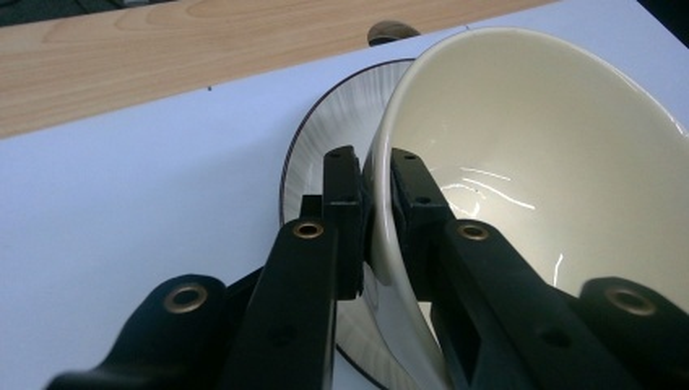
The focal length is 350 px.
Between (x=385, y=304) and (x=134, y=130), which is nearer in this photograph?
(x=385, y=304)

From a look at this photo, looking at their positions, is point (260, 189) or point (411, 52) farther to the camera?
point (411, 52)

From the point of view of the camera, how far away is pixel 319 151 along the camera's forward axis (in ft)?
0.582

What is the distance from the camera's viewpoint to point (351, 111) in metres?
0.191

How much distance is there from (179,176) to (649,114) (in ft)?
0.638

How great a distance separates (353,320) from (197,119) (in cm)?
13.8

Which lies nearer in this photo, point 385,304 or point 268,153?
point 385,304

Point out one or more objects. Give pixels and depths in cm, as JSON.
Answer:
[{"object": "bowl", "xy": [527, 163], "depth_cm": 14.3}]

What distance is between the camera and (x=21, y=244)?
0.154m

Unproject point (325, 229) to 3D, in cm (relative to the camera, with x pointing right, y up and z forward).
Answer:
(-0.4, -0.7, 7.3)

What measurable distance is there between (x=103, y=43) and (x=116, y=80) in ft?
0.109

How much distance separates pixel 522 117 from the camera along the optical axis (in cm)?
13.2

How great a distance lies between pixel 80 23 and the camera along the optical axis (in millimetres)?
232

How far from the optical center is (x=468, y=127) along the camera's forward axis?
148mm

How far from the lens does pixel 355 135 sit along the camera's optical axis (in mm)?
195

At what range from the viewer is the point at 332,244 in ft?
0.224

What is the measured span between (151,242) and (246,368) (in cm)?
14.3

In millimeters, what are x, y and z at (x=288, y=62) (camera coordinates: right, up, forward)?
(-40, 94, 250)
